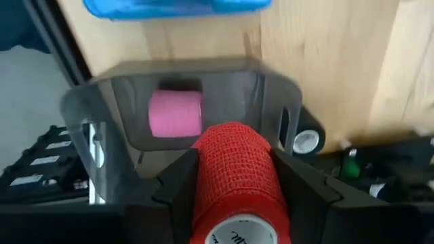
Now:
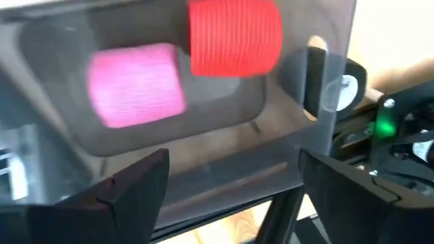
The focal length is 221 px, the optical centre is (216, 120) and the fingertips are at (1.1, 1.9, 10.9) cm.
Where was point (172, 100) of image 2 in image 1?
[194, 127]
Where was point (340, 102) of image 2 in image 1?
[304, 148]
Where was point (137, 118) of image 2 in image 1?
[171, 134]
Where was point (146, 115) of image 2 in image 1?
[176, 133]
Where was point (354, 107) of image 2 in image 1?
[314, 153]
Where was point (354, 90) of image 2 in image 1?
[315, 142]
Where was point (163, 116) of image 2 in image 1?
[186, 135]
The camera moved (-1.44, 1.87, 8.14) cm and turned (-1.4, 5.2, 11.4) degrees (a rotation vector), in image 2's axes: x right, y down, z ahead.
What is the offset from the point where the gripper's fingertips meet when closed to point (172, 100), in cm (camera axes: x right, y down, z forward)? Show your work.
Match in image 1: (194, 127)
Lens distortion: small
Corrected for the turn = (194, 127) rotated by (1.4, -5.2, -11.4) degrees = (175, 128)
Shift in y = 128 - 100 = 28 px
Pixels from centre = 128 - 120 = 8 px
Depth = (focal length · move down - pixels from centre · move ahead) / shift = (221 · 1.87 - 8 · 8.14) / 28 = (413.27 - 65.12) / 28 = 348.15 / 28 = 12.4 cm
Right of the camera = (x - centre x) · depth / focal length = (172 - 216) · 12.4 / 221 = -2.5 cm
Down from the camera = (y - centre y) · depth / focal length = (100 - 120) · 12.4 / 221 = -1.1 cm
Offset = (right, down, depth) - fingertips = (-2.5, -1.1, 12.4) - (1.1, 1.9, 10.9) = (-3.6, -3.0, 1.5) cm
Would closing now pinch that exact spot? no
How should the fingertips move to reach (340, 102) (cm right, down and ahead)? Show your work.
Match in image 1: (304, 148)
Lens distortion: small
Corrected for the turn = (304, 148) rotated by (1.4, -5.2, -11.4) degrees = (285, 126)
Shift in x = 285 - 340 = -55 px
Pixels from centre = 285 - 216 = 69 px
Depth = (focal length · move right - pixels from centre · move ahead) / shift = (221 · (-1.44) - 69 · 8.14) / (-55) = (-318.24 - 561.66) / (-55) = -879.9 / (-55) = 16.0 cm
Right of the camera = (x - centre x) · depth / focal length = (340 - 216) · 16.0 / 221 = 9.0 cm
Down from the camera = (y - centre y) · depth / focal length = (102 - 120) · 16.0 / 221 = -1.3 cm
Offset = (right, down, depth) - fingertips = (9.0, -1.3, 16.0) - (1.1, 1.9, 10.9) = (7.9, -3.2, 5.1) cm
Would closing now pinch that exact spot? no
